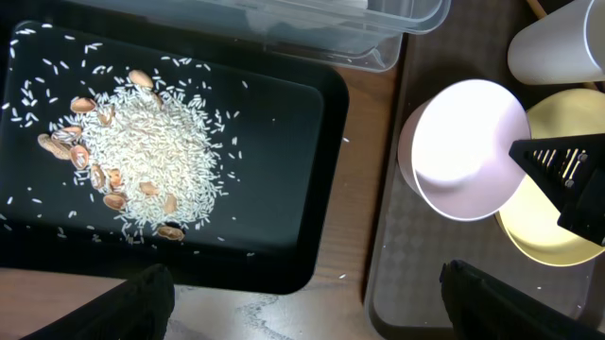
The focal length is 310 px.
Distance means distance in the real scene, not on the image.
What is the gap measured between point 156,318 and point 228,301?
8.38 inches

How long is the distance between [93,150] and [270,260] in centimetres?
17.6

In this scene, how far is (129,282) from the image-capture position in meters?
0.079

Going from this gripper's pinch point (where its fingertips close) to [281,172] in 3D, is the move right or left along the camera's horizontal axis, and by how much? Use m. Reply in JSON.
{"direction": "left", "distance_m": 0.021}

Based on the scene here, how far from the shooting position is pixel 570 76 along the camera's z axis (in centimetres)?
26.2

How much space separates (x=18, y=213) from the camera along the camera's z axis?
0.243m

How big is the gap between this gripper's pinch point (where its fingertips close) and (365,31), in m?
0.180

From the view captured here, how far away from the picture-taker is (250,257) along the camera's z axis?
0.923 ft

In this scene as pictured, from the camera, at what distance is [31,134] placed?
0.783ft

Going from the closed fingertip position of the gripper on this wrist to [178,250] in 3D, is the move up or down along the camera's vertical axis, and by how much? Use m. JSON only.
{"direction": "down", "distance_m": 0.036}

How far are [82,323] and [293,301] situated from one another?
0.833 ft

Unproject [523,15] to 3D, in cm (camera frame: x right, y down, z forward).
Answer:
(22.1, -15.7, 30.7)

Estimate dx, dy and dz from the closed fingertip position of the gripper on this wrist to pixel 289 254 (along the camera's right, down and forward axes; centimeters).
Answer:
(-1.3, 4.5, 19.3)

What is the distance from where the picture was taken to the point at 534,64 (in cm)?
28.2

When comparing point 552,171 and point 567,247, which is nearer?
point 552,171

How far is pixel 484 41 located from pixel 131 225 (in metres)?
0.372

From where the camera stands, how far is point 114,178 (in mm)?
252

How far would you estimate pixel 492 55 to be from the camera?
0.305 m

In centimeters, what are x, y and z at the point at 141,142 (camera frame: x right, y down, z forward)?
(-13.5, -2.4, 25.2)

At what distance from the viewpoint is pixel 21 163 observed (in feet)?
0.787

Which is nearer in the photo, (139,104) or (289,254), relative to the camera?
(139,104)

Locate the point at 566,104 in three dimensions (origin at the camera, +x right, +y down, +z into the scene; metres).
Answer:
(0.272, -0.069, 0.316)

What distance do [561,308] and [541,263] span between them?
0.064 metres

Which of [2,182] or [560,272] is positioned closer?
[2,182]

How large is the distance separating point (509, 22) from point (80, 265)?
448 millimetres
